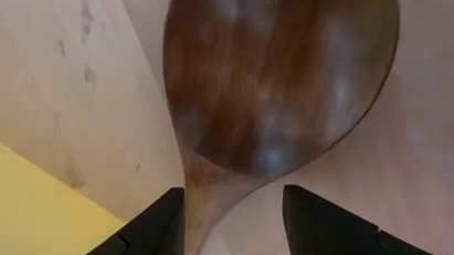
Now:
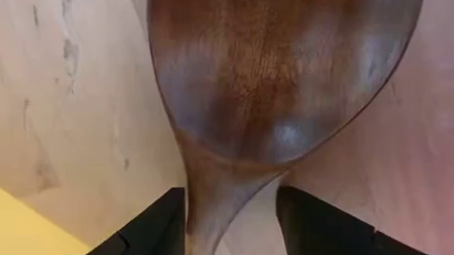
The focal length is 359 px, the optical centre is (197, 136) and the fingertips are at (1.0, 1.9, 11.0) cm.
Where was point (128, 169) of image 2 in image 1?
[139, 171]
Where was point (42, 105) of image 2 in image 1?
[69, 119]
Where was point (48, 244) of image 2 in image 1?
[83, 225]
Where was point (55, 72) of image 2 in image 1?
[78, 92]
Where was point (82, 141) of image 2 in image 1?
[101, 148]
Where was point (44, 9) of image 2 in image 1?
[69, 42]
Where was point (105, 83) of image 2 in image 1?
[118, 101]
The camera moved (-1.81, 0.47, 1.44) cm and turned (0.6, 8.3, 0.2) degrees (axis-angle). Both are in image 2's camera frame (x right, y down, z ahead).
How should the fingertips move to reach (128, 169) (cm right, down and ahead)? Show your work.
Same point in image 1: (139, 171)
Lens distortion: small
Corrected for the turn = (139, 171) rotated by (-0.6, -8.3, -0.2) degrees = (84, 176)
Parallax in x = 84 − 128 = -44 px
Pixels from centre = 84 − 197 = -113 px
Depth = (focal length × move right − pixels from centre × move ahead) / parallax = (359 × (-1.81) − (-113) × 1.44) / (-44) = (-649.79 − (-162.72)) / (-44) = -487.07 / (-44) = 11.1 cm
Right of the camera = (x − centre x) × depth / focal length = (128 − 197) × 11.1 / 359 = -2.1 cm
Down from the camera = (y − centre y) × depth / focal length = (169 − 136) × 11.1 / 359 = 1.0 cm
Offset = (right, down, depth) − fingertips = (-2.1, 1.0, 11.1) − (1.0, 1.9, 11.0) = (-3.1, -0.9, 0.1) cm
Between the fingers? maybe
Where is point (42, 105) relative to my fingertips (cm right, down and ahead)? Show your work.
Same point in image 1: (69, 119)
Lens distortion: small
Corrected for the turn = (69, 119) rotated by (-0.6, -8.3, -0.2) degrees = (7, 122)
Parallax in x = 7 − 42 = -35 px
Pixels from centre = 7 − 197 = -190 px
Depth = (focal length × move right − pixels from centre × move ahead) / parallax = (359 × (-1.81) − (-190) × 1.44) / (-35) = (-649.79 − (-273.6)) / (-35) = -376.19 / (-35) = 10.7 cm
Right of the camera = (x − centre x) × depth / focal length = (42 − 197) × 10.7 / 359 = -4.6 cm
Down from the camera = (y − centre y) × depth / focal length = (105 − 136) × 10.7 / 359 = -0.9 cm
Offset = (right, down, depth) − fingertips = (-4.6, -0.9, 10.7) − (1.0, 1.9, 11.0) = (-5.6, -2.8, -0.3) cm
Between the fingers? no
